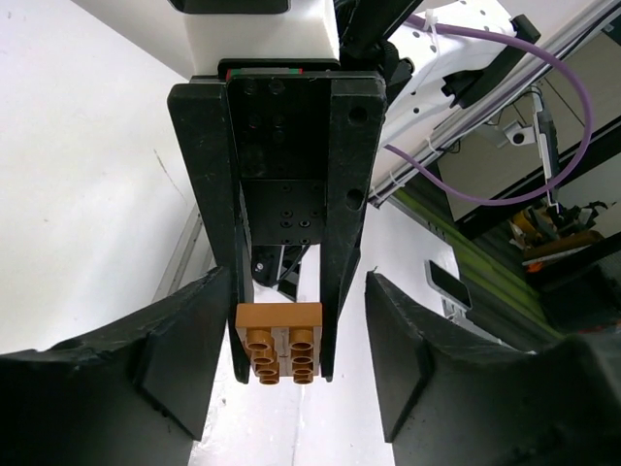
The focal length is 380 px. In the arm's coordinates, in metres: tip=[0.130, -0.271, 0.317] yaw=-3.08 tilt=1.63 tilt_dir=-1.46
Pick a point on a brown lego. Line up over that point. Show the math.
Brown lego: at (278, 334)
Where the gripper would land: (96, 449)
Error right in the image ≈ 0.002 m
Error up in the image ≈ -0.019 m, after correcting for the viewing angle (in raw pixels, the point is above the landing spot)
Image right, in the arm's axes = (cos(yaw), sin(yaw)) = (cos(-3.08), sin(-3.08)) = (-0.998, -0.062)
Image up, in the arm's axes = (-sin(yaw), cos(yaw)) = (0.062, -0.998)
Move = error right * image right + error up * image up = 0.002 * (-0.998, -0.062) + (-0.019) * (0.062, -0.998) = (-0.003, 0.019) m
Target = tip + move = (0.130, -0.271) + (-0.003, 0.019) = (0.127, -0.252) m
Distance to move = sqrt((-0.003)^2 + 0.019^2) = 0.019 m
Already lined up (within 0.02 m)? 0.019 < 0.02, so yes
